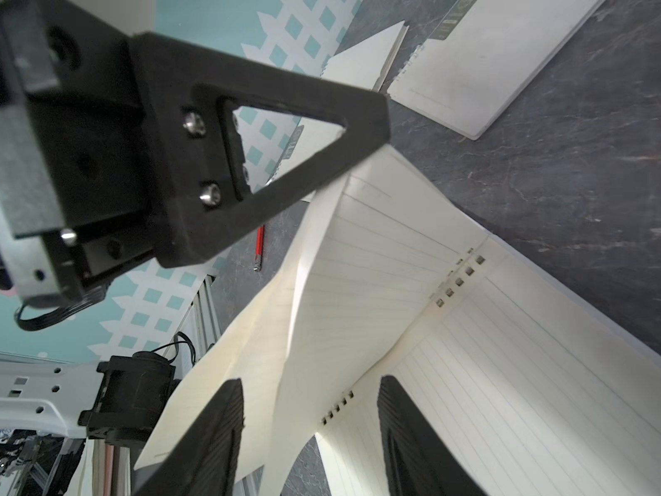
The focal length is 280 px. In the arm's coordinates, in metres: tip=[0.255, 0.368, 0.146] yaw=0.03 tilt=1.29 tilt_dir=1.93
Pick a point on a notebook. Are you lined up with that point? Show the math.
Notebook: pixel (562, 412)
Going straight down, the gripper lands at: (481, 440)
Gap right in the picture: about 0.043 m
Gap up in the picture: about 0.008 m
Picture right, in the arm's axes = (cos(yaw), sin(yaw)) = (cos(0.03), sin(0.03)) = (1.000, 0.030)
Picture up, in the arm's axes = (-sin(yaw), cos(yaw)) = (-0.030, 1.000)
Move = gap right * picture right + gap up * picture up = 0.043 * (1.000, 0.030) + 0.008 * (-0.030, 1.000) = (0.043, 0.009) m
New position = tip + move = (0.255, 0.368) + (0.043, 0.009) = (0.298, 0.377) m
Distance to move = sqrt(0.043^2 + 0.009^2) = 0.044 m
Lined up (within 0.02 m)? 0.044 >= 0.02, so no
